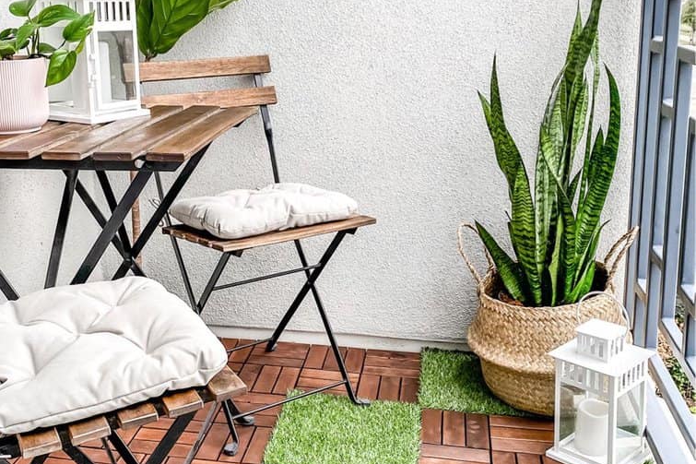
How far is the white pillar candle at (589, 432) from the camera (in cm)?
229.1
